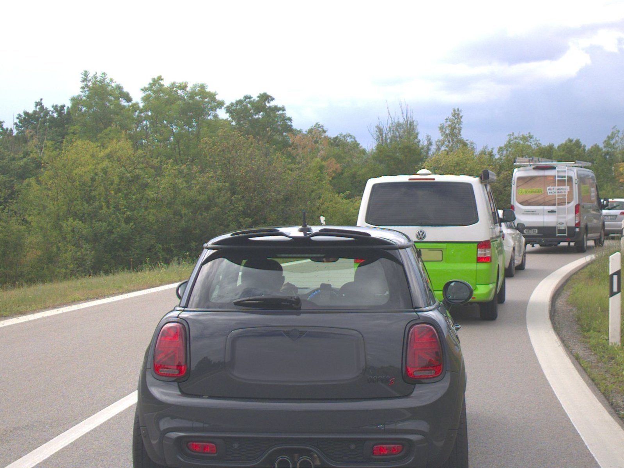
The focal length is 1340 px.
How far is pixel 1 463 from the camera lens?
8.00 meters

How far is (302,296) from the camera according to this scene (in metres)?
8.50

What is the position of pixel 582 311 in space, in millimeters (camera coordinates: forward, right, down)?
(19758, 3998, 1137)

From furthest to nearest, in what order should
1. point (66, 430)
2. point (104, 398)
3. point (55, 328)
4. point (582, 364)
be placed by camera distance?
1. point (55, 328)
2. point (582, 364)
3. point (104, 398)
4. point (66, 430)

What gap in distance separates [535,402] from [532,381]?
52.5 inches

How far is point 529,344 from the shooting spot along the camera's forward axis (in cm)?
1478

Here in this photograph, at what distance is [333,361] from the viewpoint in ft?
21.3

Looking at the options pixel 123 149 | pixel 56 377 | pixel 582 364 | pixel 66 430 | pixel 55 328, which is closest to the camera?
pixel 66 430

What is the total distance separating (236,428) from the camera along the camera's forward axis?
651 cm

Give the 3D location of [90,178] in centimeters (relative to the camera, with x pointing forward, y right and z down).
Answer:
(4225, -701, -174)

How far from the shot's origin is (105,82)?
2208 inches

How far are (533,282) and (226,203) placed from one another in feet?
62.4

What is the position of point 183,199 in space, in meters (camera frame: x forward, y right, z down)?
(43.25, -4.14, -1.11)

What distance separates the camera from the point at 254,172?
45.8 meters

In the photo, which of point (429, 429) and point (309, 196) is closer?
point (429, 429)

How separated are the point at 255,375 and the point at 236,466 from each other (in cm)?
44

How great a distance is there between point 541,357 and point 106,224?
28.6 meters

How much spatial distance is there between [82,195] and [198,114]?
1550 centimetres

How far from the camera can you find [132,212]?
41215mm

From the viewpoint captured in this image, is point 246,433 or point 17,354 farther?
point 17,354

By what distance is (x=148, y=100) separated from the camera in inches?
2237

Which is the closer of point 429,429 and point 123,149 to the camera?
point 429,429

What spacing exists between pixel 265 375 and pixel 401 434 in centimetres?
72
